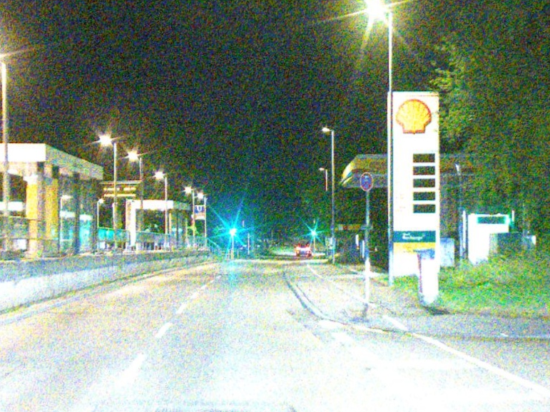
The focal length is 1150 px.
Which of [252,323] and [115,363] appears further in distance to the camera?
[252,323]

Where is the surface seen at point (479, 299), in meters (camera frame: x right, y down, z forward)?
(4.18, 1.81, 23.57)

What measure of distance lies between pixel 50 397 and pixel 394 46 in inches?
978

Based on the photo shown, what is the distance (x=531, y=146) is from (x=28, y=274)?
1130 cm

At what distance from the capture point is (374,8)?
1358 inches

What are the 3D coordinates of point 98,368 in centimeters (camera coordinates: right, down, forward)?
(-206, 181, 1338)

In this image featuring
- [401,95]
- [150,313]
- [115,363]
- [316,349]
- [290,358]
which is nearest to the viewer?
[115,363]

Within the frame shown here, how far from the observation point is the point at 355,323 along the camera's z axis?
21835 millimetres

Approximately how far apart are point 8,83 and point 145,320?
6.30 metres

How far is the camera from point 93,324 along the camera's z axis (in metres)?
20.0

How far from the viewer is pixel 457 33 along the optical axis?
34.5 m

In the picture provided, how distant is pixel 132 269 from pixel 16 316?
993 inches

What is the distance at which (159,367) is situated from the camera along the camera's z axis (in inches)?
535

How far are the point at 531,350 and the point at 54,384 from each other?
718cm

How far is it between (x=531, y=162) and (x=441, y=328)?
5.74 m

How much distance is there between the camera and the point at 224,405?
1060 centimetres

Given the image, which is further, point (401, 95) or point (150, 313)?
point (401, 95)

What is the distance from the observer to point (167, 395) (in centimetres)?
1107

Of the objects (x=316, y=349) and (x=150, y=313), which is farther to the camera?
(x=150, y=313)

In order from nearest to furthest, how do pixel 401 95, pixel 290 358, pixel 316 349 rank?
pixel 290 358 < pixel 316 349 < pixel 401 95

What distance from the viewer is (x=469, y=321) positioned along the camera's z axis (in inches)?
834

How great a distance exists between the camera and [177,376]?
42.2 ft

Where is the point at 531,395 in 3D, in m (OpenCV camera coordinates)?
(2.54, 1.79, 11.43)
